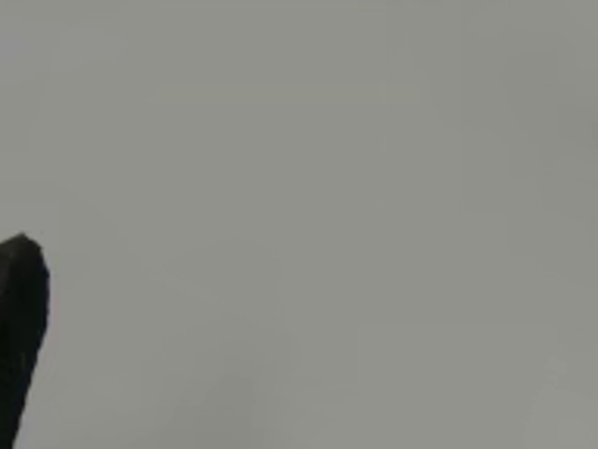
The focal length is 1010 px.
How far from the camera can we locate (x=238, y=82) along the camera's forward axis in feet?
1.502

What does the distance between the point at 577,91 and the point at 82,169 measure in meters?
0.212

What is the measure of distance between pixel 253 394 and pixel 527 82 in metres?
0.213

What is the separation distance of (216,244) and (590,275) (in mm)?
133

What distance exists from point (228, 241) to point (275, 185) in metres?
0.038

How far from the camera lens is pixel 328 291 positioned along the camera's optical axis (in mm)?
345

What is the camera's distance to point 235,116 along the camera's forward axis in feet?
1.431

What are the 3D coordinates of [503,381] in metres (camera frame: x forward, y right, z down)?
(0.307, 0.063, 0.049)

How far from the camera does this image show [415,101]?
43.9 cm

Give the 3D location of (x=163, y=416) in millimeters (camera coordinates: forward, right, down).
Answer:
(304, -41, 59)

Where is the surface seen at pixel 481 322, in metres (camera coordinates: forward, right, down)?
(0.328, 0.060, 0.033)

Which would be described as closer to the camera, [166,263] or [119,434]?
[119,434]

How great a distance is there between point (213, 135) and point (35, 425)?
0.528 ft

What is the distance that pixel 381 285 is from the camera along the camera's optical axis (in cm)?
34.6

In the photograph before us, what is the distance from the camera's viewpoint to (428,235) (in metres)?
0.366

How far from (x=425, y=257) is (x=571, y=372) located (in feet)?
0.232

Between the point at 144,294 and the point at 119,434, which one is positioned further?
the point at 144,294

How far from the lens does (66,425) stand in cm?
30.3

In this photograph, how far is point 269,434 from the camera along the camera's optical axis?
296 millimetres

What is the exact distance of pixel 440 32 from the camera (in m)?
0.487
